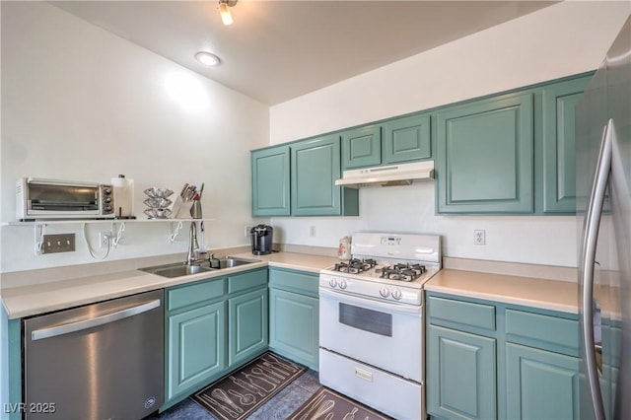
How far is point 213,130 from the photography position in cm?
269

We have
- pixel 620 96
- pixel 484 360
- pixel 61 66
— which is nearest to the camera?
pixel 620 96

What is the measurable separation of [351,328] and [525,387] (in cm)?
96

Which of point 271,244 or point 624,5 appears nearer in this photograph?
point 624,5

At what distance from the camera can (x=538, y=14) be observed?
178cm

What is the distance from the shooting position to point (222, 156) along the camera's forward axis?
2.76m

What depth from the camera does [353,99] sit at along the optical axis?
2.65 m

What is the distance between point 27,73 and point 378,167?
2380mm

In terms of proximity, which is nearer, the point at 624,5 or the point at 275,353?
the point at 624,5

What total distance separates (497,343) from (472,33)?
2138 millimetres

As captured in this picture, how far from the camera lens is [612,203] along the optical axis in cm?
75

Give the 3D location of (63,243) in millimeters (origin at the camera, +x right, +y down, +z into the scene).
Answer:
(-1635, 214, 1731)

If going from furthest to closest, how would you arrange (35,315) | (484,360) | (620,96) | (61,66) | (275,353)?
(275,353), (61,66), (484,360), (35,315), (620,96)

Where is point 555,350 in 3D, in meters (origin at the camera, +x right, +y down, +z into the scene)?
(1.16, 0.68, 1.29)

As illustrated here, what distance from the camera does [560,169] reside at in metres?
1.50

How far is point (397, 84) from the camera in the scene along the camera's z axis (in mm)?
2387

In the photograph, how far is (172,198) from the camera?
2336mm

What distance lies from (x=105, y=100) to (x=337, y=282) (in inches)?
84.5

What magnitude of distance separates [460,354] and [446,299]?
0.31 meters

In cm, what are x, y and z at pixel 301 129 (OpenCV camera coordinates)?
(-16, -92, 305)

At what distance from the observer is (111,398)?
148 cm

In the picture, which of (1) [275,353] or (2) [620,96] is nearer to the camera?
(2) [620,96]

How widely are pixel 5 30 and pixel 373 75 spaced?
2.56 metres
